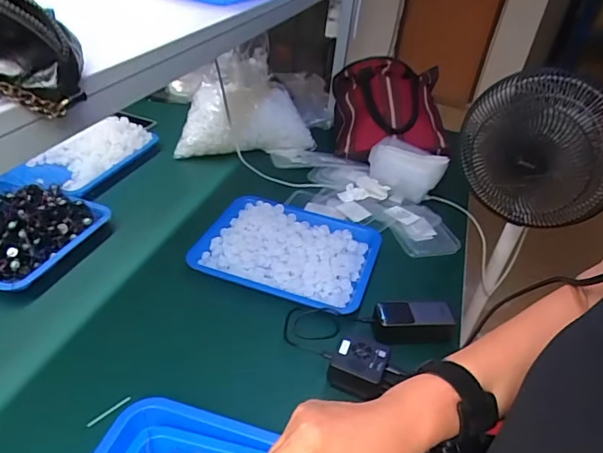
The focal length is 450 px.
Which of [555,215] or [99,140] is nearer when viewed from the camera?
[555,215]

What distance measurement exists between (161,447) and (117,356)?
22.9cm

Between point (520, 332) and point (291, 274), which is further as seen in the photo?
point (291, 274)

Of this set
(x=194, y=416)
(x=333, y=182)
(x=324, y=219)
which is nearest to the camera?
(x=194, y=416)

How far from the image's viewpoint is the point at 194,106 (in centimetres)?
104.0

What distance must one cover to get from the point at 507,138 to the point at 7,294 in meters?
0.92

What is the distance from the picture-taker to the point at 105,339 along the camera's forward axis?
736 mm

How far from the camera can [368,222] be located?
98.4 centimetres

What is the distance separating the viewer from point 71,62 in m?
0.38

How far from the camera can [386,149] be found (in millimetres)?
1021

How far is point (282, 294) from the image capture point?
79.3 centimetres

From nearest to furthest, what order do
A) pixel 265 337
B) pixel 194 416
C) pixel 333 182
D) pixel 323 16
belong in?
pixel 194 416 < pixel 265 337 < pixel 333 182 < pixel 323 16

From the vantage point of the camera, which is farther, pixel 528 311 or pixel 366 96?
pixel 366 96

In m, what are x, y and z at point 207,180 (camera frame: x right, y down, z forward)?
(-0.220, -0.108, 1.063)

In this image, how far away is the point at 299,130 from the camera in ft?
3.77

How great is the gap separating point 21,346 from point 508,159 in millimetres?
903

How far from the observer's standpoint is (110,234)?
899 mm

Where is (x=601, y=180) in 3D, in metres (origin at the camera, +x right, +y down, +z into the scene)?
(0.529, -0.080, 0.790)

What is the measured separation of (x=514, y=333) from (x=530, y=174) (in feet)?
1.75

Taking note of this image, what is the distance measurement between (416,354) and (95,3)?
2.735 feet

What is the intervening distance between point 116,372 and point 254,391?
0.22m

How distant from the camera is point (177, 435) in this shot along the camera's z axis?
22.27 inches

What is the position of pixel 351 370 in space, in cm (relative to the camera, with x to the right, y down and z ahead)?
(7.3, 20.8, 65.2)
